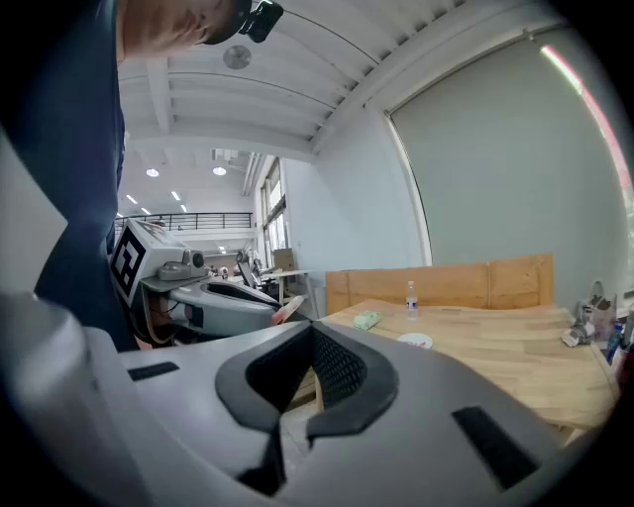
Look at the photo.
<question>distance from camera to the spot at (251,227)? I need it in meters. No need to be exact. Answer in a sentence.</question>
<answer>The spot at (251,227) sits about 6.2 m away.</answer>
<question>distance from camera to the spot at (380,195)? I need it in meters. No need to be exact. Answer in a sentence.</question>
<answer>The spot at (380,195) sits about 1.3 m away.</answer>
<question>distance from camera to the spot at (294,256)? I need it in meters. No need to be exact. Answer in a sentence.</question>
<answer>The spot at (294,256) sits about 2.9 m away.</answer>
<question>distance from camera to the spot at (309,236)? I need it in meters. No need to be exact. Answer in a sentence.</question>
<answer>The spot at (309,236) sits about 2.4 m away.</answer>
